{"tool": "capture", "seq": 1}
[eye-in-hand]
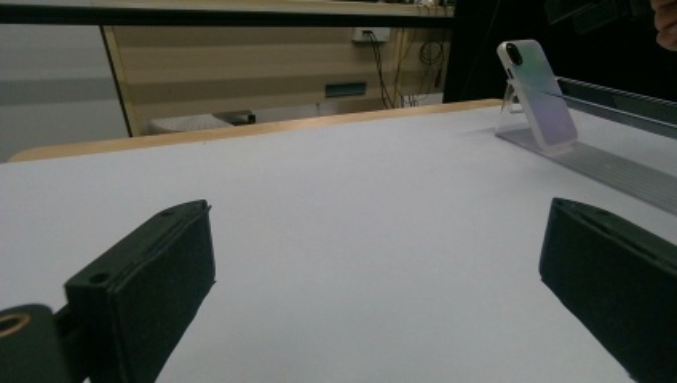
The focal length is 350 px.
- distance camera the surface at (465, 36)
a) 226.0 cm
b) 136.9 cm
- b) 136.9 cm
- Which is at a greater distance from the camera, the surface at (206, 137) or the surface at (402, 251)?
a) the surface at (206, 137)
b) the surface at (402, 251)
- a) the surface at (206, 137)
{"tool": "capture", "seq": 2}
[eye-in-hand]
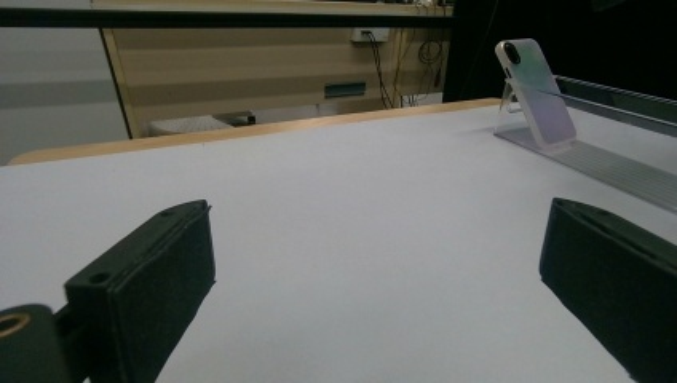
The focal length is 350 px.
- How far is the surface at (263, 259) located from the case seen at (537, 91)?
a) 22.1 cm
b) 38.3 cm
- b) 38.3 cm
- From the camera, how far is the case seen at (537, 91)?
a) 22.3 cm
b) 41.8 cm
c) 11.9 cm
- b) 41.8 cm
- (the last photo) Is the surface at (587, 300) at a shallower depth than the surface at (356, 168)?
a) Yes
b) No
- a) Yes
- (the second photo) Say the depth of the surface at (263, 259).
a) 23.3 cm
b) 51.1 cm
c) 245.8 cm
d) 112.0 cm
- a) 23.3 cm
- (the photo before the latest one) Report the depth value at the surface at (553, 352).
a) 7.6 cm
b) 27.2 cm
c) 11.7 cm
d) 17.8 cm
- d) 17.8 cm
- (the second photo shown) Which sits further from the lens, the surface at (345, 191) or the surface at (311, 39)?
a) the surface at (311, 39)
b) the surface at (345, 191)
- a) the surface at (311, 39)
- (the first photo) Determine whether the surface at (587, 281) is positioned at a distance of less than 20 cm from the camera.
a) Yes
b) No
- a) Yes
